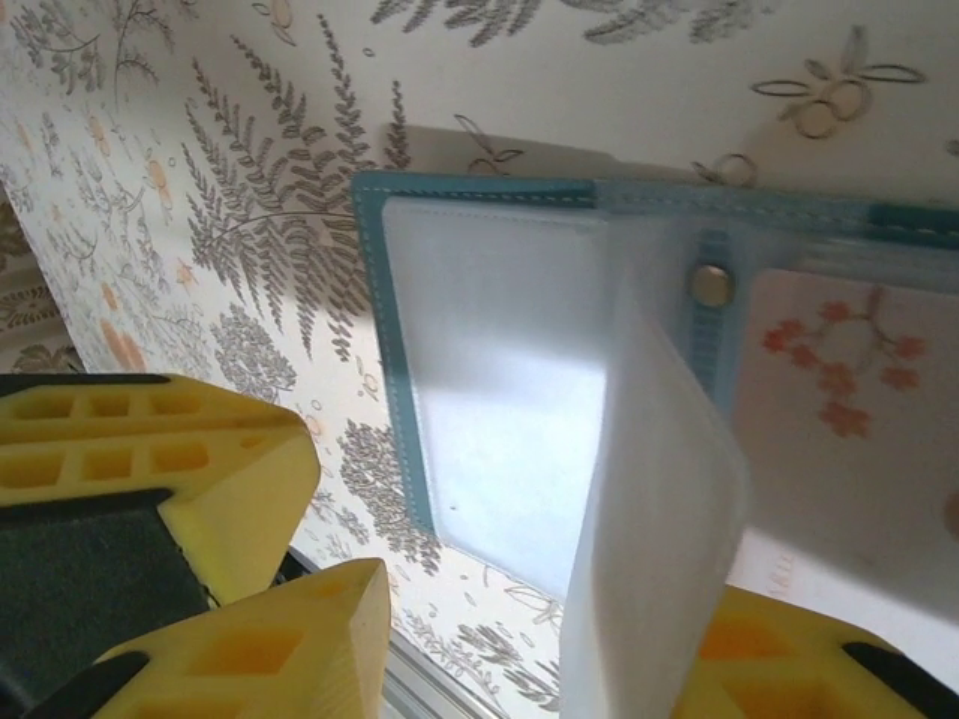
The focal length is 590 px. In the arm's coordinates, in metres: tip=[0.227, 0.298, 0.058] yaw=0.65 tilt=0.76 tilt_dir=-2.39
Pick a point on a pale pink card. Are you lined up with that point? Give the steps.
Pale pink card: pixel (839, 390)
Spot straight below the gripper: (631, 456)
Error right in the image ≈ 0.032 m
Error up in the image ≈ 0.029 m
Image right, in the arm's axes = (cos(yaw), sin(yaw)) = (cos(0.65), sin(0.65)) = (0.796, 0.605)
Image up, in the arm's axes = (-sin(yaw), cos(yaw)) = (-0.605, 0.796)
Move = error right · image right + error up · image up = 0.032 · (0.796, 0.605) + 0.029 · (-0.605, 0.796) = (0.008, 0.042) m
Goal = tip + move = (0.227, 0.298) + (0.008, 0.042) = (0.235, 0.340) m
Distance to move = √(0.008² + 0.042²) = 0.043 m
Lined up (within 0.02 m)? 0.043 ≥ 0.02, so no
